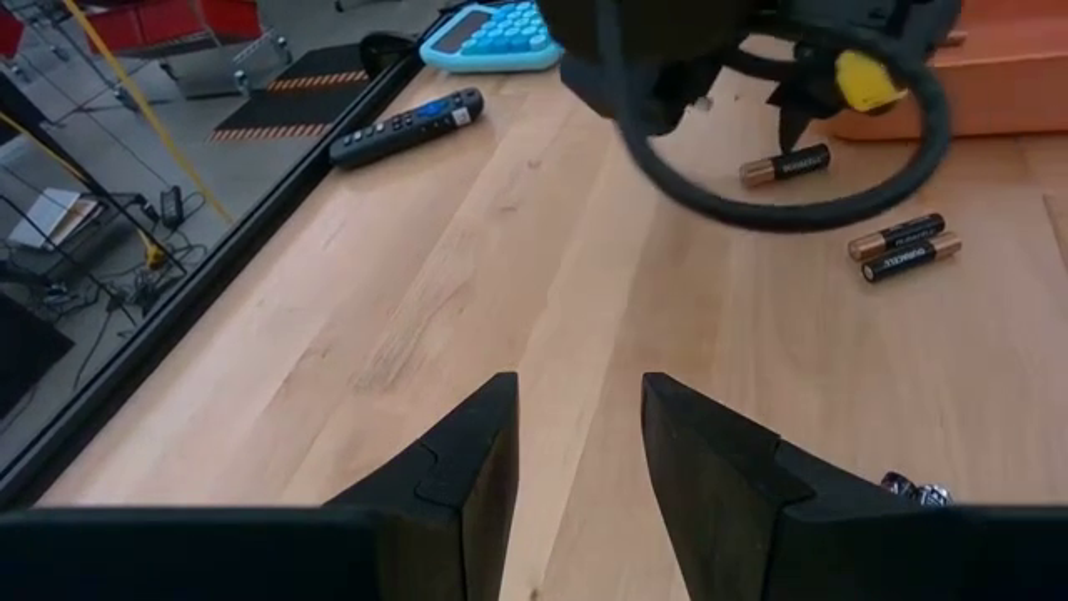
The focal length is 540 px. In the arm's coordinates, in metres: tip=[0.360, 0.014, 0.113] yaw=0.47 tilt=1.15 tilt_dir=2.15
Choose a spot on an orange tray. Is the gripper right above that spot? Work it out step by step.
Orange tray: pixel (1003, 72)
Spot straight below the gripper: (651, 593)
Gap right in the image ≈ 0.207 m
Gap up in the image ≈ 0.203 m
Image right, in the arm's axes = (cos(yaw), sin(yaw)) = (cos(0.47), sin(0.47)) = (0.892, 0.453)
Image up, in the arm's axes = (-sin(yaw), cos(yaw)) = (-0.453, 0.892)
Move = gap right × image right + gap up × image up = 0.207 × (0.892, 0.453) + 0.203 × (-0.453, 0.892) = (0.093, 0.275) m
Target = tip + move = (0.360, 0.014) + (0.093, 0.275) = (0.453, 0.289) m
Distance to move = √(0.093² + 0.275²) = 0.290 m
Lined up (within 0.02 m)? 0.290 ≥ 0.02, so no
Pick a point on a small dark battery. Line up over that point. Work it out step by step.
Small dark battery: pixel (937, 249)
Spot straight below the gripper: (651, 593)
Gap right in the image ≈ 0.152 m
Gap up in the image ≈ 0.130 m
Image right, in the arm's axes = (cos(yaw), sin(yaw)) = (cos(0.47), sin(0.47)) = (0.892, 0.453)
Image up, in the arm's axes = (-sin(yaw), cos(yaw)) = (-0.453, 0.892)
Move = gap right × image right + gap up × image up = 0.152 × (0.892, 0.453) + 0.130 × (-0.453, 0.892) = (0.077, 0.185) m
Target = tip + move = (0.360, 0.014) + (0.077, 0.185) = (0.437, 0.199) m
Distance to move = √(0.077² + 0.185²) = 0.200 m
Already lined up (within 0.02 m)? 0.200 ≥ 0.02, so no
